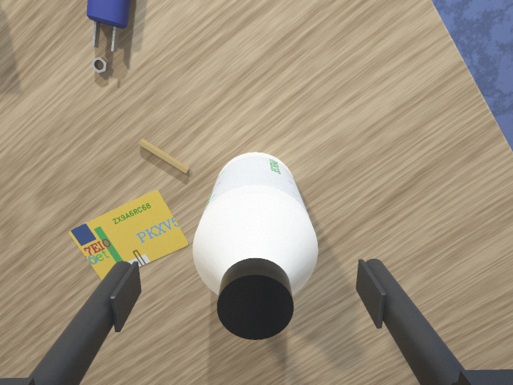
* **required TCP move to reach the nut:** 108 millimetres to the left, 93 millimetres up, 127 millimetres forward
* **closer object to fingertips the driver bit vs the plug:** The driver bit
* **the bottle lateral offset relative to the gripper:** 3 millimetres to the right
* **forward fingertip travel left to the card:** 131 millimetres
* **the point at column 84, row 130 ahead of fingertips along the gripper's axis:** 131 millimetres
